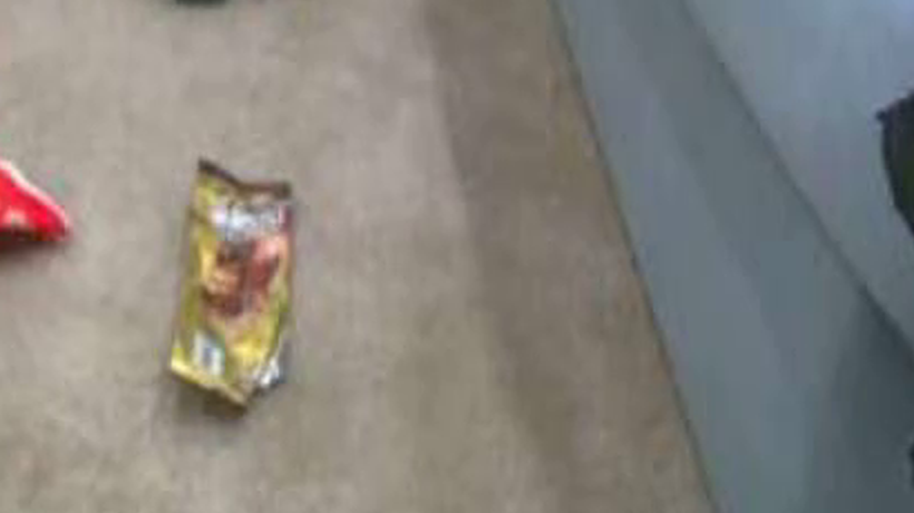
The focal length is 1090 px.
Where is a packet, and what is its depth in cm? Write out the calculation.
Location: (237, 279)
Edges: (182, 279), (292, 293)
Size in the image = √((292 − 182)² + (293 − 279)²) = 111 px
True size ≈ 7.8 cm
Distance from the camera = focal length × true size / size in the image = 1090 × 7.8 / 111 = 76.6 cm
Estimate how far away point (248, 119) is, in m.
0.937
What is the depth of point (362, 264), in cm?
80.8
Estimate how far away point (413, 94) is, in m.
0.993
